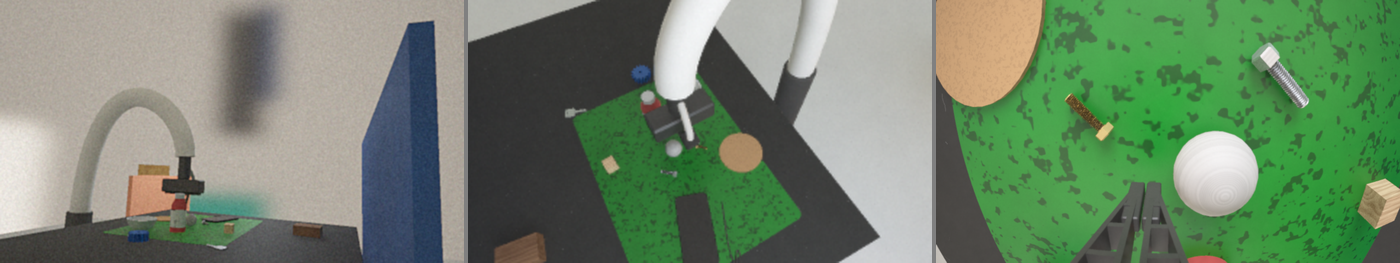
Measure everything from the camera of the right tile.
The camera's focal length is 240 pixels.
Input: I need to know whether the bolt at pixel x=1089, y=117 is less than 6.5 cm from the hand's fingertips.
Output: yes
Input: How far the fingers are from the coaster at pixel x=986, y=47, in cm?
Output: 12
